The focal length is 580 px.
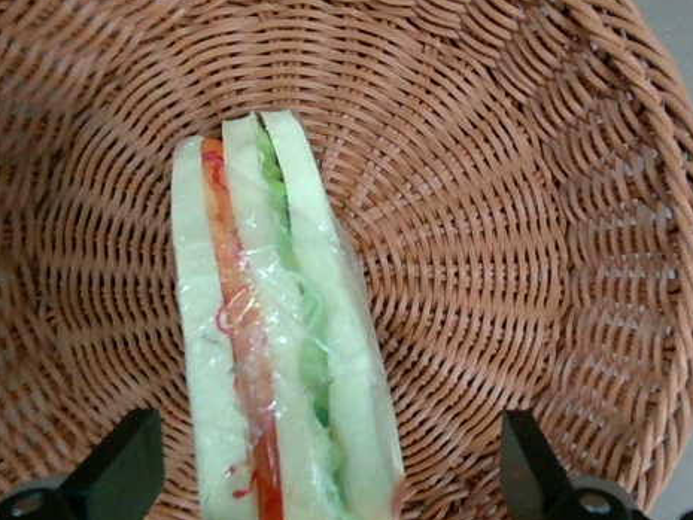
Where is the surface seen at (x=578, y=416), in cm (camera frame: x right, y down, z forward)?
(9.0, 6.1, 22.2)

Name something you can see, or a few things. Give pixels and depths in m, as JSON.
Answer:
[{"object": "sandwich", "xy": [283, 367], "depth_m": 0.151}, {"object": "basket", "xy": [555, 127], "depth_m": 0.216}]

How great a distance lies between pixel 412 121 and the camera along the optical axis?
0.731 ft

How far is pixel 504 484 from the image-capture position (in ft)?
0.469

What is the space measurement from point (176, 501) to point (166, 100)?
6.51 inches

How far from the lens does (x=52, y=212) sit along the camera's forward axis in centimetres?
24.0

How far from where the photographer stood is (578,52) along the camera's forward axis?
0.187m

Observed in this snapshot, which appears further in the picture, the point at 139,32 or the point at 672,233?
the point at 139,32

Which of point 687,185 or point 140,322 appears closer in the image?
point 687,185

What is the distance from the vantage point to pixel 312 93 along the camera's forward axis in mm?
224

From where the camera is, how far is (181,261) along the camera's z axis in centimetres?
17.5

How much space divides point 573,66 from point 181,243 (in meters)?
0.143

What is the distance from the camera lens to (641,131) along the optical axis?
183mm

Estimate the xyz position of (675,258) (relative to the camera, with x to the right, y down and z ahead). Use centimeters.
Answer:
(11.1, 0.0, 18.8)

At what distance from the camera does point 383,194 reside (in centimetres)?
22.8

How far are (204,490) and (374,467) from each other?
4.2 centimetres

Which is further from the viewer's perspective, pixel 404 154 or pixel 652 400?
pixel 404 154

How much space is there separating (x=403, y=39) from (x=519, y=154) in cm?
6.4
